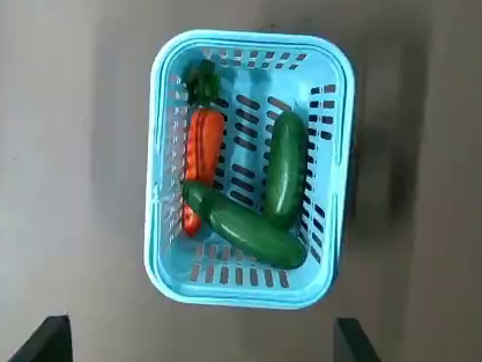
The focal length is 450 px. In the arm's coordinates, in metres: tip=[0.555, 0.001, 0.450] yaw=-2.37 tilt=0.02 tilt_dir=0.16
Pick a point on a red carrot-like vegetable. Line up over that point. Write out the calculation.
Red carrot-like vegetable: at (207, 122)
Where the gripper would land: (231, 171)
Offset right in the picture ≈ -0.029 m
Offset up in the picture ≈ 0.067 m
Picture right, in the arm's axes = (cos(yaw), sin(yaw)) = (cos(-2.37), sin(-2.37)) = (-0.717, -0.697)
Picture up, in the arm's axes = (-sin(yaw), cos(yaw)) = (0.697, -0.717)
Move = offset right · picture right + offset up · picture up = -0.029 · (-0.717, -0.697) + 0.067 · (0.697, -0.717) = (0.067, -0.028) m
Goal = tip + move = (0.555, 0.001) + (0.067, -0.028) = (0.622, -0.027) m
Distance to move = √(0.067² + (-0.028)²) = 0.073 m
Lined up to begin with (within 0.02 m)? 0.073 ≥ 0.02, so no
